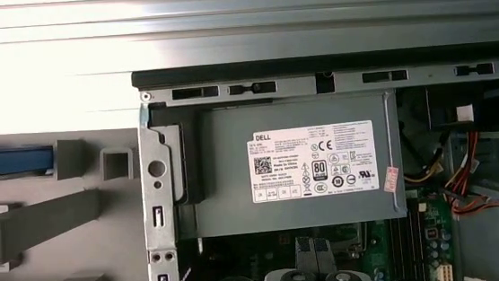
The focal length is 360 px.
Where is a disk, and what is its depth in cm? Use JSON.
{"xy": [23, 159], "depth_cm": 29.2}
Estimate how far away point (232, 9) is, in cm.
37.8
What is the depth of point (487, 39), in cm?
38.3
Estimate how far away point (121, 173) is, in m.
0.35
